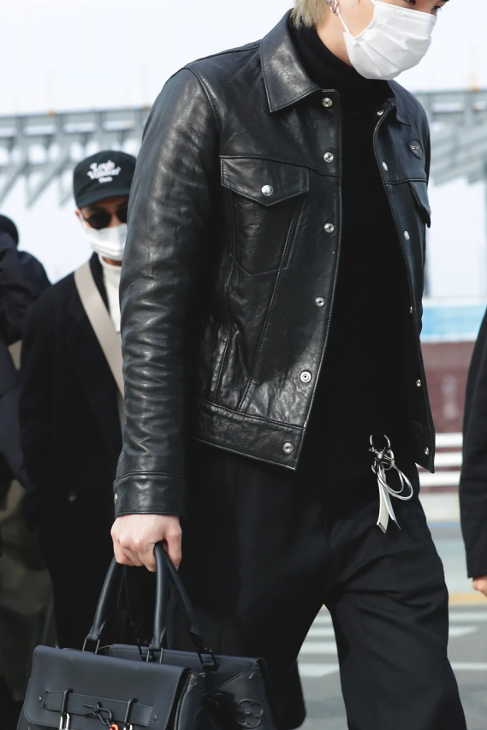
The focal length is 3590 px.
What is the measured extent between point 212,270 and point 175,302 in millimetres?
180

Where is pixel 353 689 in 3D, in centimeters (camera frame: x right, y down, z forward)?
(20, 59, 654)

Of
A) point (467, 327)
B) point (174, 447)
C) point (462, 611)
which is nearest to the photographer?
point (174, 447)

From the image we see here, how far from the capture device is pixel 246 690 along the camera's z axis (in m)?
5.98

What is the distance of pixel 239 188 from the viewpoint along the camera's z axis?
21.0 ft

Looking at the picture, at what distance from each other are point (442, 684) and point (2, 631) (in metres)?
7.80

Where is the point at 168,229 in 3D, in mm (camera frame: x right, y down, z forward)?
(-134, -240, 6396)

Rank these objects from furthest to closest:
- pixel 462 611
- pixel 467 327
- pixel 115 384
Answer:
pixel 467 327
pixel 462 611
pixel 115 384

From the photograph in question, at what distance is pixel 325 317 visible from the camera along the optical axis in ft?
20.9

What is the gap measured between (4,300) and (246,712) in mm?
8285

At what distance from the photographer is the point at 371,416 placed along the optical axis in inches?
262

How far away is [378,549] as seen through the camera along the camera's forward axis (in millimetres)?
6515

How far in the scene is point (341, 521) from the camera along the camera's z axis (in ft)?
21.3

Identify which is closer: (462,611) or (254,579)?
(254,579)

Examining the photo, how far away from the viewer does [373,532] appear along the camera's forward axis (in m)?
6.53

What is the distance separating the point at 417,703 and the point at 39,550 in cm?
804

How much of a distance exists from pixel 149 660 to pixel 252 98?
1.10m

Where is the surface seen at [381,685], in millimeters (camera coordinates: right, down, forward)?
(248, 577, 6450)

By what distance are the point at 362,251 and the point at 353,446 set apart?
1.17 ft

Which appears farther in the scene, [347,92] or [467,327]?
[467,327]

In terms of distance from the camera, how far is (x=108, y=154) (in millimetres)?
12950

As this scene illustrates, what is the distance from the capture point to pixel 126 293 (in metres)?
6.52
